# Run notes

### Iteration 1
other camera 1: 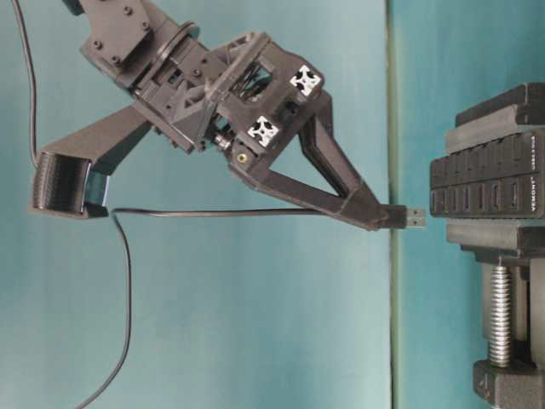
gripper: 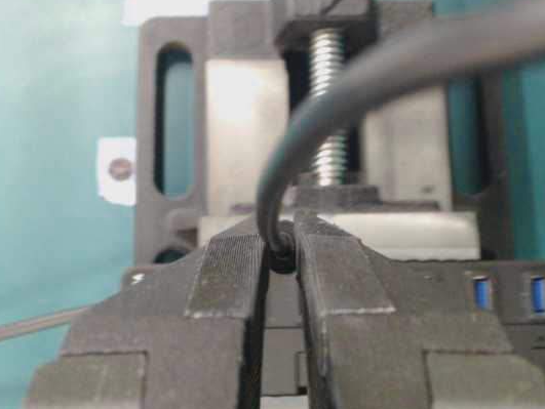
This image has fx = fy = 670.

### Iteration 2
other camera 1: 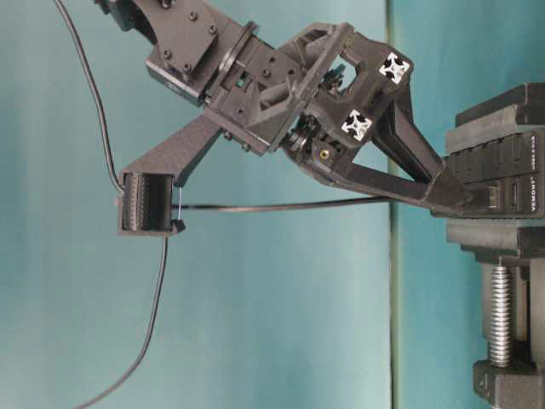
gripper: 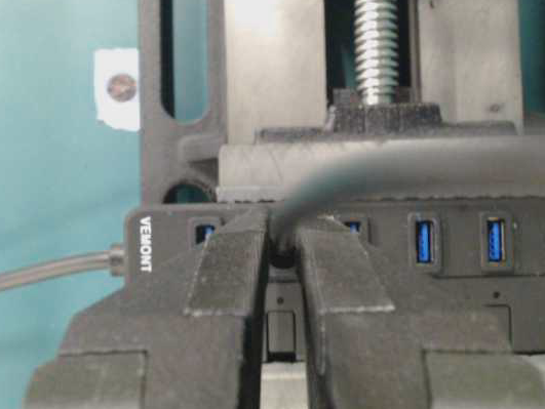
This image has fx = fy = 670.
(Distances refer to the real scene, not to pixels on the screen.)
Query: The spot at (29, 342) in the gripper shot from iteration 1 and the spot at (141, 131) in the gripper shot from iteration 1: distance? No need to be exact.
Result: roughly 10 cm
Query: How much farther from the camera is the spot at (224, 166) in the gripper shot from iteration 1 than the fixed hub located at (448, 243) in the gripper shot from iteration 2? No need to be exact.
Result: 7 cm
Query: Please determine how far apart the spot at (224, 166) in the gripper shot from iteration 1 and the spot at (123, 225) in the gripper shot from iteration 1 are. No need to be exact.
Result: roughly 6 cm
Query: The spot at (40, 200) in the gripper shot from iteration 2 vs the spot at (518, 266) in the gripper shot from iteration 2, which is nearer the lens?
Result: the spot at (518, 266) in the gripper shot from iteration 2
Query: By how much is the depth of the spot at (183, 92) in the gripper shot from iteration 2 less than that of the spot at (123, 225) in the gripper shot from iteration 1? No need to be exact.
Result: 4 cm
